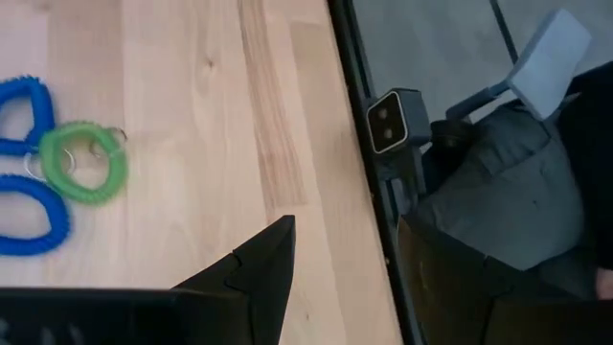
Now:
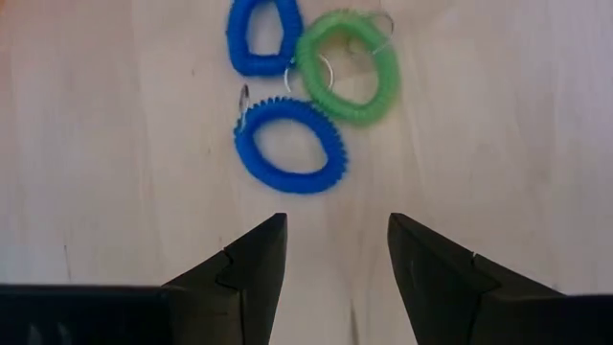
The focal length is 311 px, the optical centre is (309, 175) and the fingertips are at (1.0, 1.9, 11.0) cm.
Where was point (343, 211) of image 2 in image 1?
[58, 272]
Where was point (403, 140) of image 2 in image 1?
[122, 219]
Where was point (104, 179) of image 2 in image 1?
out of view
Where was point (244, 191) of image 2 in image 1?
out of view
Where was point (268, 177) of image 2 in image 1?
out of view
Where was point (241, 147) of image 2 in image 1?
out of view
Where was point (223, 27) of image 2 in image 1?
out of view
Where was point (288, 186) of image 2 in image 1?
[5, 249]
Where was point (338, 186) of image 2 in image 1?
[57, 250]
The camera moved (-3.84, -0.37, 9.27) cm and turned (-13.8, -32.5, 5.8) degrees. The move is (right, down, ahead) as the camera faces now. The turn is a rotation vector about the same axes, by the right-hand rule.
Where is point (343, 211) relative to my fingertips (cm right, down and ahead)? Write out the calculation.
Match in image 1: (58, 272)
Lens distortion: small
With the camera's turn undone = (58, 272) rotated by (13.8, 32.5, -5.8) degrees = (283, 192)
Shift in x = 283 - 343 = -60 px
Pixels from centre = 283 - 309 = -26 px
Depth = (focal length * move right - pixels from centre * move ahead) / shift = (311 * (-3.84) - (-26) * 9.27) / (-60) = (-1194.24 - (-241.02)) / (-60) = -953.22 / (-60) = 15.9 cm
Right of the camera = (x - centre x) * depth / focal length = (343 - 309) * 15.9 / 311 = 1.7 cm
Down from the camera = (y - centre y) * depth / focal length = (211 - 175) * 15.9 / 311 = 1.8 cm
Offset = (right, down, depth) - fingertips = (1.7, 1.8, 15.9) - (1.0, 1.9, 11.0) = (0.7, -0.1, 4.9) cm
Between the fingers? no
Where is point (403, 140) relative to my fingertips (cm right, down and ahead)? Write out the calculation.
Match in image 1: (122, 219)
Lens distortion: small
With the camera's turn undone = (122, 219) rotated by (13.8, 32.5, -5.8) degrees = (319, 149)
Shift in x = 319 - 403 = -84 px
Pixels from centre = 319 - 309 = 10 px
Depth = (focal length * move right - pixels from centre * move ahead) / shift = (311 * (-3.84) - 10 * 9.27) / (-84) = (-1194.24 - 92.7) / (-84) = -1286.94 / (-84) = 15.3 cm
Right of the camera = (x - centre x) * depth / focal length = (403 - 309) * 15.3 / 311 = 4.6 cm
Down from the camera = (y - centre y) * depth / focal length = (140 - 175) * 15.3 / 311 = -1.7 cm
Offset = (right, down, depth) - fingertips = (4.6, -1.7, 15.3) - (1.0, 1.9, 11.0) = (3.6, -3.6, 4.3) cm
Between the fingers? no
